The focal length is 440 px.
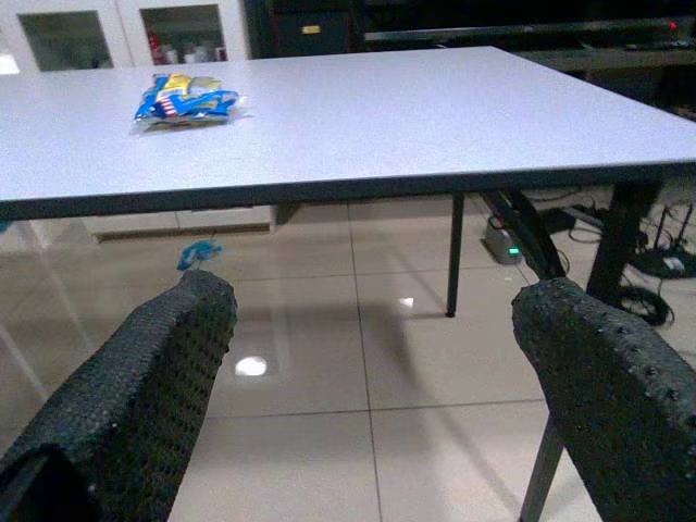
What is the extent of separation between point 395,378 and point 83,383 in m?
1.035

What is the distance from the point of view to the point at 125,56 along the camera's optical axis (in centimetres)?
127.8

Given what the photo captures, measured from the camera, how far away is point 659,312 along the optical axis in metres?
1.148

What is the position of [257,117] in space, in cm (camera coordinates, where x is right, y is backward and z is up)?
(-11.6, -54.1, 17.4)

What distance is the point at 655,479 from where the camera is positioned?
0.061 m

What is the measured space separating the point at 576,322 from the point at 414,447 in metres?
0.909

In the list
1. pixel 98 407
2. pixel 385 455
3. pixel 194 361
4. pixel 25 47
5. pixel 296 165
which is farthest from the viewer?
pixel 25 47

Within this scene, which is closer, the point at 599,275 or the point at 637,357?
the point at 637,357

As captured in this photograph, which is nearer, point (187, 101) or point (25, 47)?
point (187, 101)

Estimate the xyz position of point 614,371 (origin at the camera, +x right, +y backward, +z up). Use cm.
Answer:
(4.1, -6.9, -1.8)

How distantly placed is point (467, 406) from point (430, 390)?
8.8 centimetres

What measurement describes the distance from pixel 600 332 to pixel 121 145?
51.2 cm

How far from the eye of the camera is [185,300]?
81mm

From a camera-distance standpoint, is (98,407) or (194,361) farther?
(194,361)

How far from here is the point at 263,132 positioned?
48.8 centimetres

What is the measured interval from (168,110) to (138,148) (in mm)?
59

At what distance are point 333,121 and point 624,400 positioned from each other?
19.22 inches

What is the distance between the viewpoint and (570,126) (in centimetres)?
46.0

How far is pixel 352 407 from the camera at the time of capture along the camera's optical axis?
0.991m

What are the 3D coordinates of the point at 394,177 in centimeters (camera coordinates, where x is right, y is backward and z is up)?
(3.6, -36.8, 6.8)

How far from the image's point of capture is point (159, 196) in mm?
366

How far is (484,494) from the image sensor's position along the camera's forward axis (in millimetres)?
818

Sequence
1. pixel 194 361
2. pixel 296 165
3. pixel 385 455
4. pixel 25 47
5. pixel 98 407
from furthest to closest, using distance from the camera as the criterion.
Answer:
1. pixel 25 47
2. pixel 385 455
3. pixel 296 165
4. pixel 194 361
5. pixel 98 407
